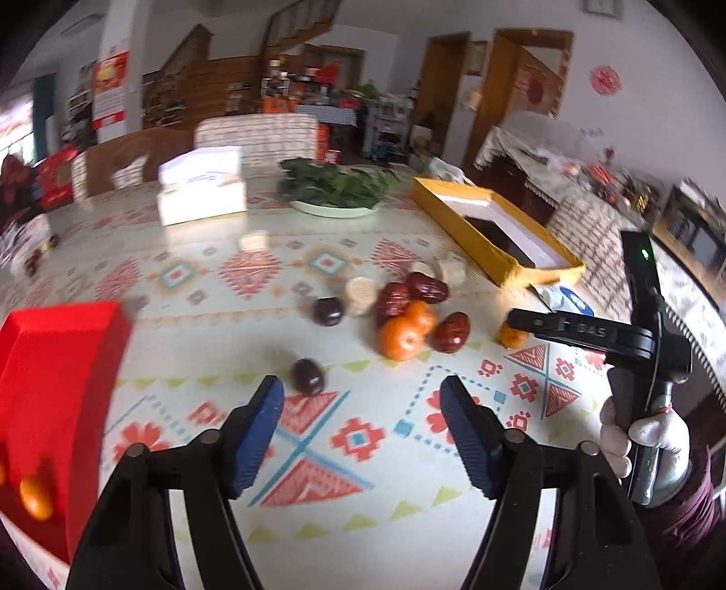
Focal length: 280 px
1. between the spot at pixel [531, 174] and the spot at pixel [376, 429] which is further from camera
The spot at pixel [531, 174] is more distant.
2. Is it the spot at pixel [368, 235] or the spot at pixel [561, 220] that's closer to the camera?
The spot at pixel [368, 235] is nearer.
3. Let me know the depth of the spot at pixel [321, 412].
About 19.3 centimeters.
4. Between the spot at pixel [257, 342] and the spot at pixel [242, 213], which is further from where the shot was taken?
My answer is the spot at pixel [242, 213].
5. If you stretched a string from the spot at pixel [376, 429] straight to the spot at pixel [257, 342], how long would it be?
About 12.3 centimeters, straight-line.
